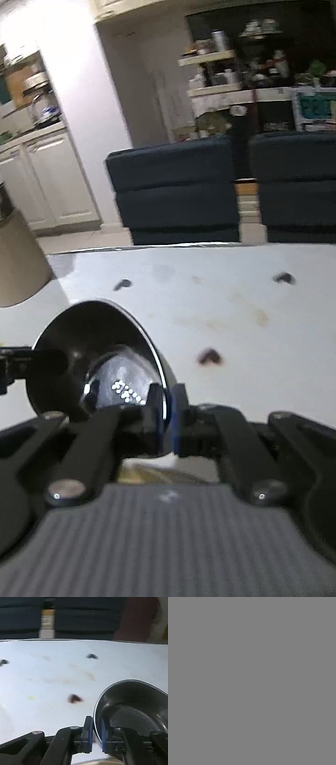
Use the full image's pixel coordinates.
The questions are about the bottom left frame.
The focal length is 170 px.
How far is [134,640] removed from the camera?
2.036 m

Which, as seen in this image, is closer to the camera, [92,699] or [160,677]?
[92,699]

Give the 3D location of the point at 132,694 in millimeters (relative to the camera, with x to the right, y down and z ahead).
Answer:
(51, 14, 178)

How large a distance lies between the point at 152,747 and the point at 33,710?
0.923ft

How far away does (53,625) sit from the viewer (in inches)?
32.72

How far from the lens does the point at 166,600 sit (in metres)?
1.879

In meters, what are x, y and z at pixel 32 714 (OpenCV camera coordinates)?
(-0.099, 0.065, 0.318)

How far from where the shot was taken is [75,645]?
1.679 ft

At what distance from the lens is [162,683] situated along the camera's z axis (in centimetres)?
44.1

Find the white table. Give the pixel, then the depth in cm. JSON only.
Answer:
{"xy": [43, 678], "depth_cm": 39.3}

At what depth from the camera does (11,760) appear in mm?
64

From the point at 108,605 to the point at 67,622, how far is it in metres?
0.228

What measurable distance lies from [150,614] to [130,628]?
32.4 cm

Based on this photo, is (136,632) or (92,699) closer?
(92,699)

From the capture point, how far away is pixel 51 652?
0.470m

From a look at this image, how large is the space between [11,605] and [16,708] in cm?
61.4

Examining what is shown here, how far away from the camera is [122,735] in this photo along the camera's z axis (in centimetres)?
9.4

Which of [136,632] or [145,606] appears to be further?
[136,632]
